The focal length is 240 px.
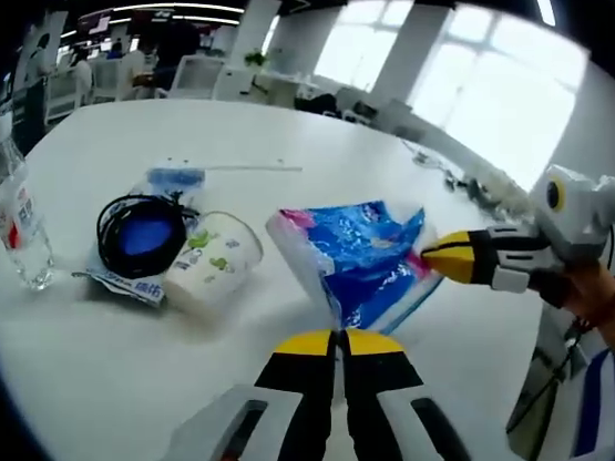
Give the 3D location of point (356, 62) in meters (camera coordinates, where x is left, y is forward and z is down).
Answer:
(-0.689, 2.929, -2.613)

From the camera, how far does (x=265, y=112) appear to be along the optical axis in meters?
0.79

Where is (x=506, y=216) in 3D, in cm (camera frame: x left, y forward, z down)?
(-89.4, 78.2, -6.4)

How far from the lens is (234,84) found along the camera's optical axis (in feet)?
8.27

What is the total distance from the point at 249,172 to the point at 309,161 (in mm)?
172

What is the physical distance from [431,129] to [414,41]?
1.28m

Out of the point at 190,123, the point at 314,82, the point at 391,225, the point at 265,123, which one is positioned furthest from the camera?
the point at 314,82

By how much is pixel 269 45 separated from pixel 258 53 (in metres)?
2.86

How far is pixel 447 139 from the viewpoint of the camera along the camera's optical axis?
2.02 metres

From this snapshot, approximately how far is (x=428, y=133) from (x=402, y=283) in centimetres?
261.9

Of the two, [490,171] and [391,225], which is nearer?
[391,225]

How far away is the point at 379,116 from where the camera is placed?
6.645ft

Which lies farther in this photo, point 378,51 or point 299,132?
point 378,51

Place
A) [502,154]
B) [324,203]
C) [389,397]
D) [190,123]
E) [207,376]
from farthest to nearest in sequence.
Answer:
[502,154], [190,123], [324,203], [207,376], [389,397]

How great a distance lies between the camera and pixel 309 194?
40.9cm

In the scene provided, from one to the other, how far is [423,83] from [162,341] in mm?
3050

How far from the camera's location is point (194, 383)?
13.9 cm

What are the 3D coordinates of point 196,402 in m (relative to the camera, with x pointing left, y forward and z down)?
(0.087, 0.128, 0.128)

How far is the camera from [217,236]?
0.19 m

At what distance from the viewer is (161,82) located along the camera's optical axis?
1.60 metres

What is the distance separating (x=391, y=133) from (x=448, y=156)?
2.414 ft

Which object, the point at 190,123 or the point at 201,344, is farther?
the point at 190,123

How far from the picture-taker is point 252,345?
0.601 feet
